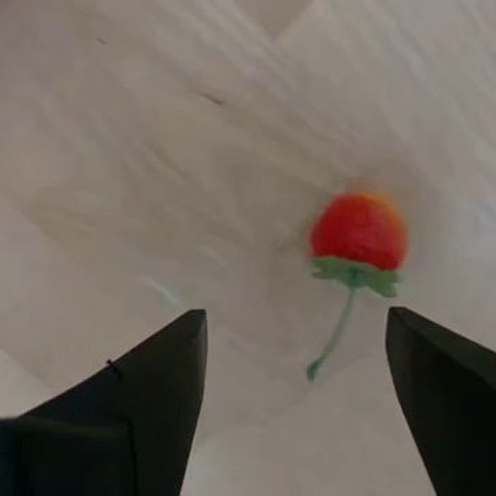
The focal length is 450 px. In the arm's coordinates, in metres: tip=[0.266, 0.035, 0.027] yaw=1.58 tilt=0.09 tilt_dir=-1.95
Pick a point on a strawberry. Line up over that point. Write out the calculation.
Strawberry: at (358, 232)
Where the gripper would land: (294, 271)
Gap right in the image ≈ 0.018 m
Gap up in the image ≈ 0.018 m
Image right, in the arm's axes = (cos(yaw), sin(yaw)) = (cos(1.58), sin(1.58)) = (-0.009, 1.000)
Image up, in the arm's axes = (-sin(yaw), cos(yaw)) = (-1.000, -0.009)
Move = gap right × image right + gap up × image up = 0.018 × (-0.009, 1.000) + 0.018 × (-1.000, -0.009) = (-0.018, 0.018) m
Goal = tip + move = (0.266, 0.035) + (-0.018, 0.018) = (0.248, 0.053) m
Distance to move = √((-0.018)² + 0.018²) = 0.025 m
Lined up already (within 0.02 m)? 0.025 ≥ 0.02, so no
